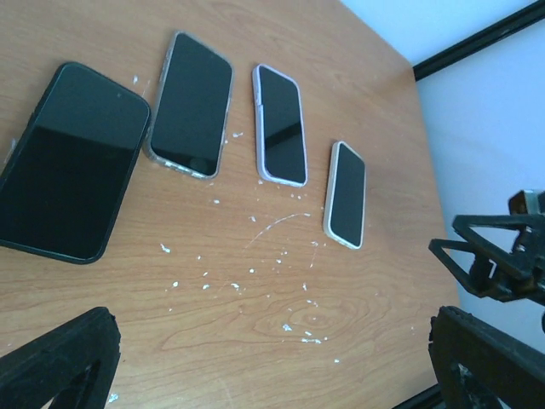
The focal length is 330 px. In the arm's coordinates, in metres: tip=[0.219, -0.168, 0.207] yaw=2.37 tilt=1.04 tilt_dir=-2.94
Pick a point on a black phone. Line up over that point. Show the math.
Black phone: at (186, 135)
Where the gripper would land: (80, 329)
Offset right in the image ≈ 0.057 m
Offset up in the image ≈ 0.174 m
Image right, in the arm's axes = (cos(yaw), sin(yaw)) = (cos(2.37), sin(2.37)) = (-0.717, 0.697)
Image up, in the arm's axes = (-sin(yaw), cos(yaw)) = (-0.697, -0.717)
Move = offset right * image right + offset up * image up = 0.057 * (-0.717, 0.697) + 0.174 * (-0.697, -0.717) = (-0.162, -0.085) m
Target = tip + move = (0.219, -0.168) + (-0.162, -0.085) = (0.057, -0.253) m
Length of the move = sqrt((-0.162)^2 + (-0.085)^2) = 0.183 m
Lined up to begin with (within 0.02 m)? 0.183 >= 0.02, so no
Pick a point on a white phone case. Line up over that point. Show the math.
White phone case: at (332, 181)
Where the gripper would land: (80, 329)
Offset right in the image ≈ 0.279 m
Offset up in the image ≈ 0.195 m
Image right, in the arm's axes = (cos(yaw), sin(yaw)) = (cos(2.37), sin(2.37)) = (-0.717, 0.697)
Image up, in the arm's axes = (-sin(yaw), cos(yaw)) = (-0.697, -0.717)
Move = offset right * image right + offset up * image up = 0.279 * (-0.717, 0.697) + 0.195 * (-0.697, -0.717) = (-0.336, 0.055) m
Target = tip + move = (0.219, -0.168) + (-0.336, 0.055) = (-0.117, -0.113) m
Length of the move = sqrt((-0.336)^2 + 0.055^2) = 0.340 m
Lined up to begin with (within 0.02 m)? 0.340 >= 0.02, so no
